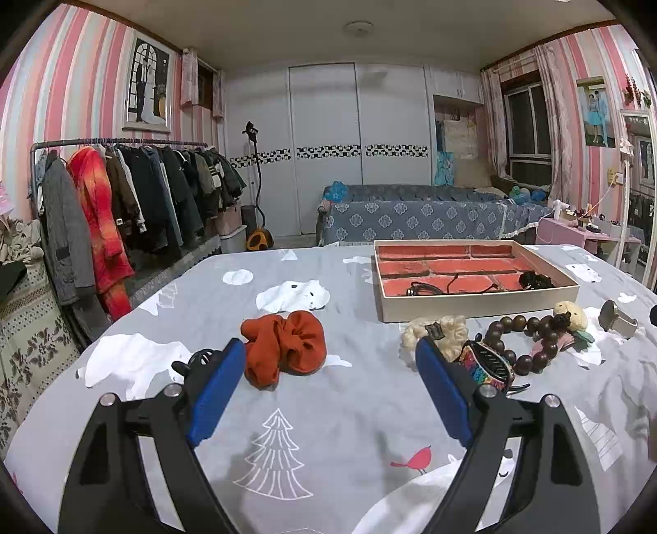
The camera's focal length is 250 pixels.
Between the clothes rack at pixel (123, 205) and the orange scrunchie at pixel (286, 347), the one that comes first in depth is the orange scrunchie.
Along the camera's viewing axis, the red brick-pattern floor at pixel (460, 266) is 43 centimeters out.
The distance from the camera to the bed at pixel (411, 213) comes out to 151 centimeters.
Between the cream scrunchie at pixel (437, 330) and the point at (250, 401), the one more in the foreground is the point at (250, 401).
